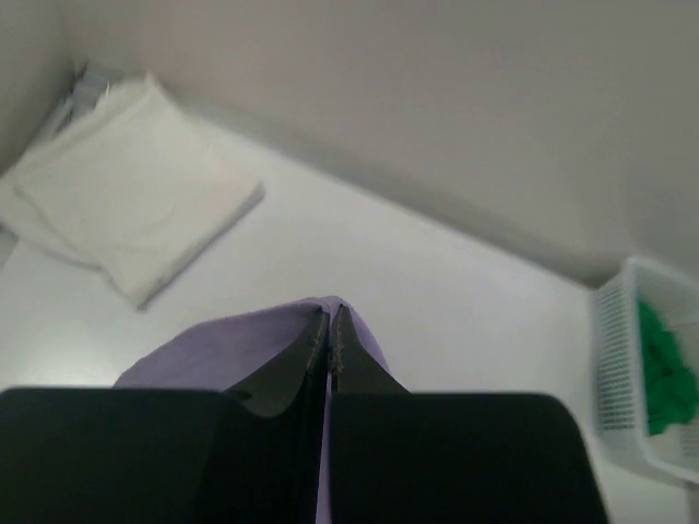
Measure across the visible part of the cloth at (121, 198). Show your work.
Actual size ~ 23.4 cm
Edge pixels: (66, 257), (191, 125)
Size in pixels = sqrt((191 - 66)**2 + (257 - 125)**2) = 182 px
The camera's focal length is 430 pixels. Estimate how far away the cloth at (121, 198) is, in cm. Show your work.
Depth = focal length * actual size / size in pixels = 430 * 23.4 / 182 = 55.3 cm
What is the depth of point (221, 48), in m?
0.519
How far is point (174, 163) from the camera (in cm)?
55.7
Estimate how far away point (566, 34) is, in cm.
41.7
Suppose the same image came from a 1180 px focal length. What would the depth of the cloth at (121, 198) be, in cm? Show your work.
Depth = focal length * actual size / size in pixels = 1180 * 23.4 / 182 = 151.7 cm
